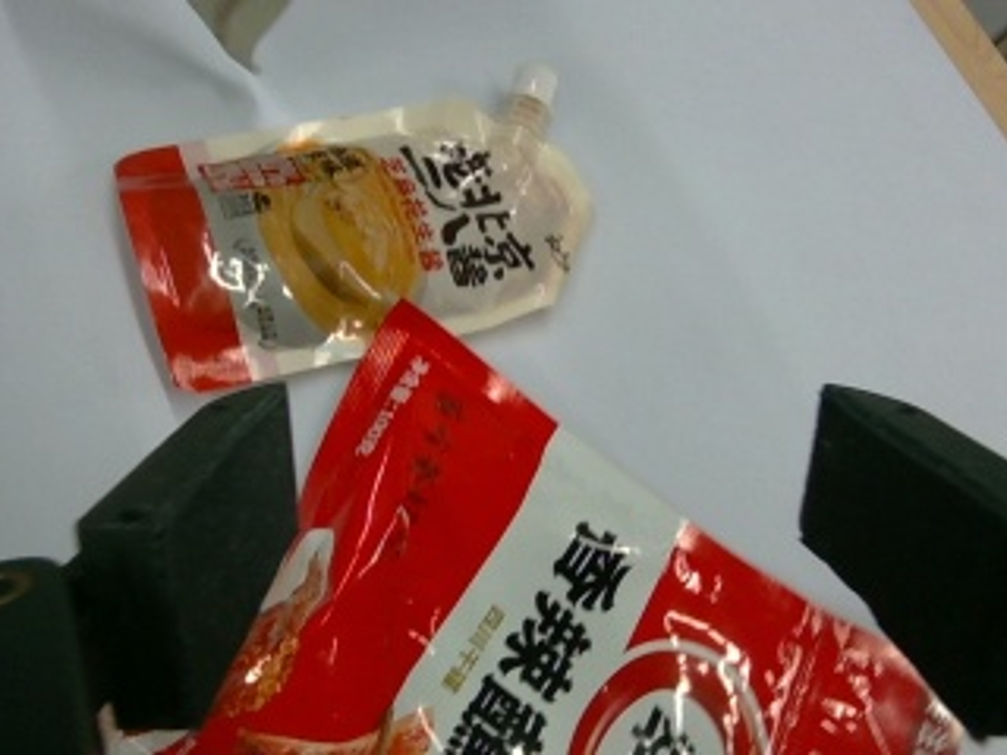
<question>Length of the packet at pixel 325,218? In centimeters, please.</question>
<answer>15.9 centimeters.</answer>
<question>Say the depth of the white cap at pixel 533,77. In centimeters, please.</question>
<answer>26.5 centimeters.</answer>
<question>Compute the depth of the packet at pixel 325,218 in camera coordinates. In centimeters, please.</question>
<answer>22.0 centimeters.</answer>
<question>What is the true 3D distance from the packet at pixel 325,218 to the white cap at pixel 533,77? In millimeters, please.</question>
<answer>106 millimeters.</answer>
